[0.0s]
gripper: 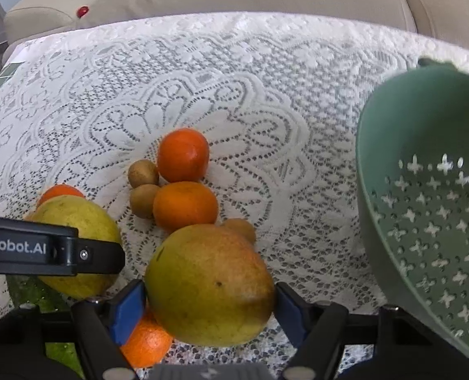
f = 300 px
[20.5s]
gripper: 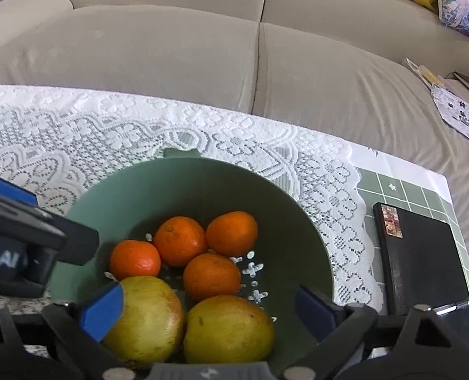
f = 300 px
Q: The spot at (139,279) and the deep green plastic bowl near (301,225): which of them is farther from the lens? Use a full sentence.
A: Of the spot at (139,279) and the deep green plastic bowl near (301,225), the one with the larger depth is the deep green plastic bowl near (301,225).
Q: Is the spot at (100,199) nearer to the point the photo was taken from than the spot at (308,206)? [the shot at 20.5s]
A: yep
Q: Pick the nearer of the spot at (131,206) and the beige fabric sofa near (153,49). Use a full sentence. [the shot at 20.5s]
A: Depth-wise, of the spot at (131,206) and the beige fabric sofa near (153,49), the nearer is the spot at (131,206).
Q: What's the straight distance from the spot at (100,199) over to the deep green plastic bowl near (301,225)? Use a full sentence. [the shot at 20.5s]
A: The estimated distance from the deep green plastic bowl near (301,225) to the spot at (100,199) is 16.1 centimetres.
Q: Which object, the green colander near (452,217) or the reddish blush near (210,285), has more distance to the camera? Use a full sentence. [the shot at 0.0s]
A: Of the green colander near (452,217) and the reddish blush near (210,285), the one with the larger depth is the green colander.
